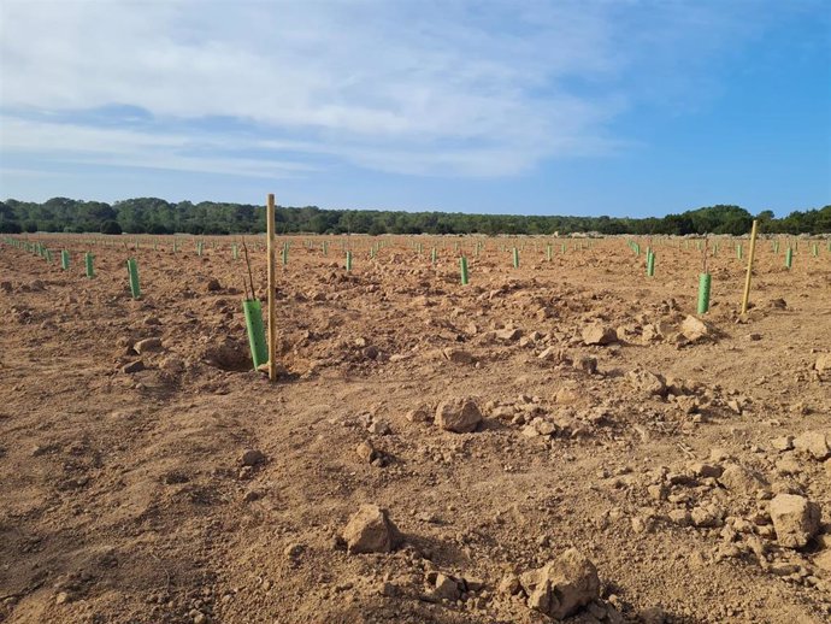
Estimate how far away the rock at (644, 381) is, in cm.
479.7
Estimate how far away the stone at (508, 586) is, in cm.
242.0
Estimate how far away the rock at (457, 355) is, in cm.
574.2
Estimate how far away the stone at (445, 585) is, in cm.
238.5
